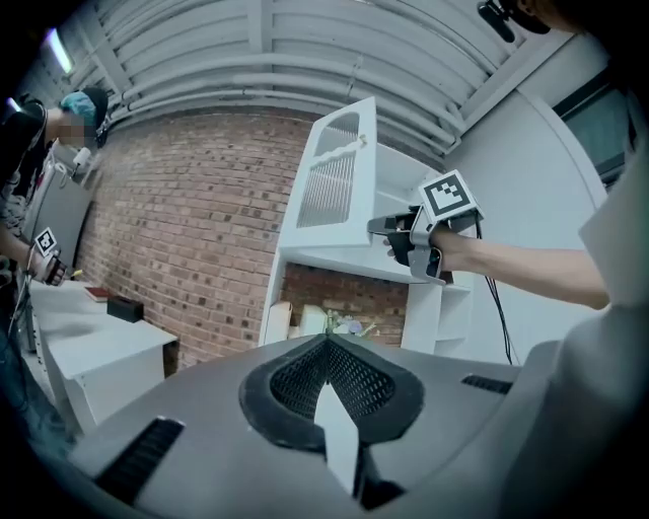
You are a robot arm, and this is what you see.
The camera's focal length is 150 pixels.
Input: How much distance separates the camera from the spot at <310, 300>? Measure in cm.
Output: around 77.6 centimetres
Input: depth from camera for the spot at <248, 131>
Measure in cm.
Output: around 87.4 centimetres
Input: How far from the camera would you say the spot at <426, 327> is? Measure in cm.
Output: around 61.0 centimetres
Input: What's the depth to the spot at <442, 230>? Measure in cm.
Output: around 19.6 centimetres
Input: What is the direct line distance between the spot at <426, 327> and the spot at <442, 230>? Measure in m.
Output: around 0.628 metres
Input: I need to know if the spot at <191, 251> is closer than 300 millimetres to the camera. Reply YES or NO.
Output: NO
